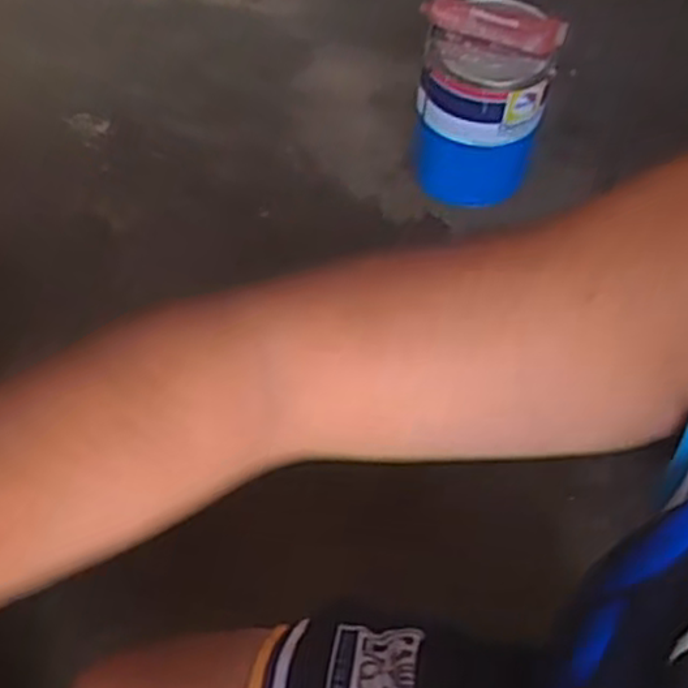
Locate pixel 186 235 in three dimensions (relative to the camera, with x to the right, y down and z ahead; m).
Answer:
(-0.215, -0.149, 1.229)

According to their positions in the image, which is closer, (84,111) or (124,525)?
(124,525)

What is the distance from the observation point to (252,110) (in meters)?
1.225

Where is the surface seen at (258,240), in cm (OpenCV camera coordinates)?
(-11.7, -14.1, 123.0)

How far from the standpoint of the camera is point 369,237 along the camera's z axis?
4.019 ft

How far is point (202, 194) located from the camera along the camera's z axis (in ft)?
4.070

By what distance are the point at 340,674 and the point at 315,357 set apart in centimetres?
34.9

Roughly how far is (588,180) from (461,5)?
0.298m

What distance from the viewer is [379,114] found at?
48.06 inches

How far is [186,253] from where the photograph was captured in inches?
49.02

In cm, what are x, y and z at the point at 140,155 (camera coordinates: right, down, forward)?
(-28.9, -26.7, 127.0)

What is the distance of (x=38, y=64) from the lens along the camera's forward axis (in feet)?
4.677

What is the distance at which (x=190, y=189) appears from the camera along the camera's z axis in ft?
4.096

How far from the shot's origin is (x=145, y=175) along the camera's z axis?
1.251 meters

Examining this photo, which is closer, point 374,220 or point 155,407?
point 155,407

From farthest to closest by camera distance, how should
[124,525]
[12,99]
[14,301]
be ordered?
1. [12,99]
2. [14,301]
3. [124,525]

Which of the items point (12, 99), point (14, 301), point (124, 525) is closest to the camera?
point (124, 525)

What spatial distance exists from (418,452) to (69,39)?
1284 millimetres

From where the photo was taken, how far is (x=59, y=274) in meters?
1.222

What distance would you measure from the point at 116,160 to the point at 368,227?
368 mm

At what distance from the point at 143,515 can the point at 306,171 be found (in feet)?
3.182

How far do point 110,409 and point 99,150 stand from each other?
1.054m
